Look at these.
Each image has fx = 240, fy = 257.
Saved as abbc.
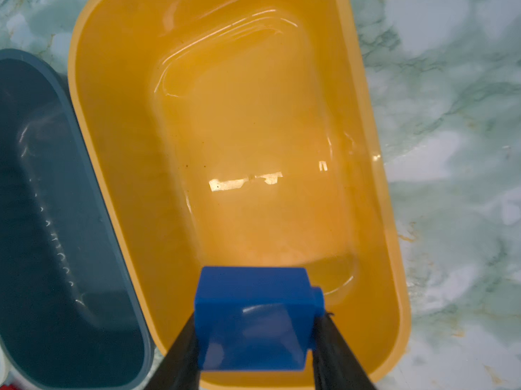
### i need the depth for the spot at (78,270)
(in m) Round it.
0.25

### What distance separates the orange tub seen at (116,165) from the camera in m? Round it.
0.15

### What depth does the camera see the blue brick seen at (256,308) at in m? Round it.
0.08

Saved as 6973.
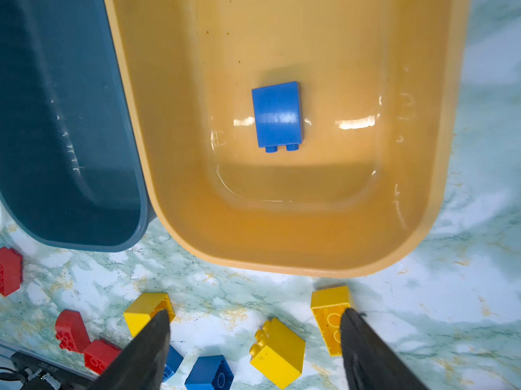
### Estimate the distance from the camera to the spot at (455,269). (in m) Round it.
0.18

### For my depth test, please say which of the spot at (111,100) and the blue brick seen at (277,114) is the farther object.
spot at (111,100)

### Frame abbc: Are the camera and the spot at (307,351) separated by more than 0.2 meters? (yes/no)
No

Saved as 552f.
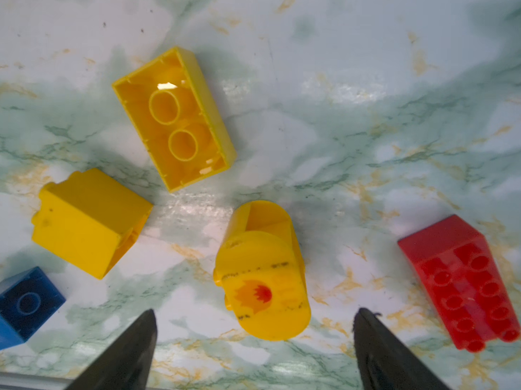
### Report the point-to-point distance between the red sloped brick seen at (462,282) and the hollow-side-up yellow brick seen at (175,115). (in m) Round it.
0.16

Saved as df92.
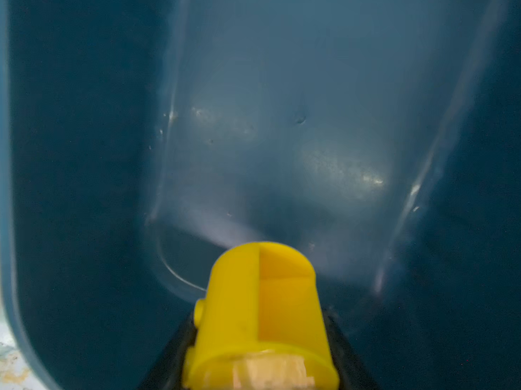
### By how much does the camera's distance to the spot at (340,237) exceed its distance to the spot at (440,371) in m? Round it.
0.03

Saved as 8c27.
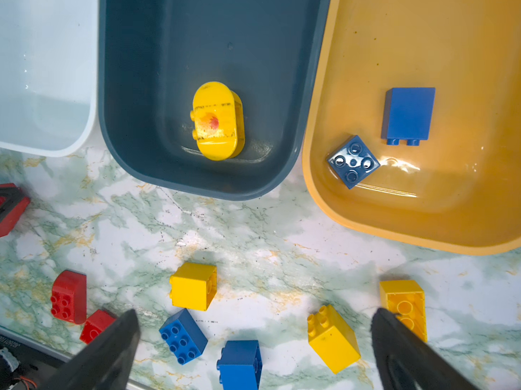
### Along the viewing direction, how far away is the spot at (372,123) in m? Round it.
0.22

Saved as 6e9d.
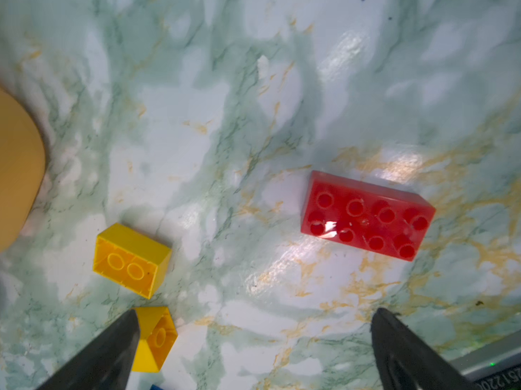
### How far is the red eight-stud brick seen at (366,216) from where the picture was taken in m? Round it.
0.13

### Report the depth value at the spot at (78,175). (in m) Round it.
0.18

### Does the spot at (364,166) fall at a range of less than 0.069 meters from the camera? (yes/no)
No

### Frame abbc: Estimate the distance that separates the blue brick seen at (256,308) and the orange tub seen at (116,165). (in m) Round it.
0.13

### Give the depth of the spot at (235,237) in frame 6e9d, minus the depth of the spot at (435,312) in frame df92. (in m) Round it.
0.07

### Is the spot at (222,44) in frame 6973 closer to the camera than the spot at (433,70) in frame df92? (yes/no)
No

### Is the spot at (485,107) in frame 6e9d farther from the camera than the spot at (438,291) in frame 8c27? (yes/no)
No

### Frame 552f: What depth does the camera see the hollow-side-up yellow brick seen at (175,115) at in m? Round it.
0.10

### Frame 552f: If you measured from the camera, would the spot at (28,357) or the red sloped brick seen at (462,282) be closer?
red sloped brick seen at (462,282)

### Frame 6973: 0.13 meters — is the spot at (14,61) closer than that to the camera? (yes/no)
No

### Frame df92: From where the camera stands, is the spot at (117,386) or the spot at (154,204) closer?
spot at (117,386)

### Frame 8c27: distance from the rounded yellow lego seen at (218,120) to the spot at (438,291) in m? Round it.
0.26

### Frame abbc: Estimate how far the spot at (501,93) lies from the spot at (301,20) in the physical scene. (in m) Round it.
0.13

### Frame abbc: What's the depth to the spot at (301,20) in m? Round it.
0.15

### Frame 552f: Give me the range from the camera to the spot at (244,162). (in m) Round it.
0.12

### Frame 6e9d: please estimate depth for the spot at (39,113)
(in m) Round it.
0.16

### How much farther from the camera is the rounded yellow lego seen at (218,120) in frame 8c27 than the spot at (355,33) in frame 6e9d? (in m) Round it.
0.08

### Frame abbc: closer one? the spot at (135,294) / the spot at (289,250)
spot at (135,294)

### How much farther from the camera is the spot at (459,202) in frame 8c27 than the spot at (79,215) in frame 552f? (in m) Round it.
0.11

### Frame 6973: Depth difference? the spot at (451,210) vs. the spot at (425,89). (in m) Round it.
0.06

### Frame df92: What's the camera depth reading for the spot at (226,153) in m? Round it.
0.12

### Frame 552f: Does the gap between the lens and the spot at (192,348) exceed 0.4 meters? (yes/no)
No

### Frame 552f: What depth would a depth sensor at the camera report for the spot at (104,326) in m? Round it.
0.18

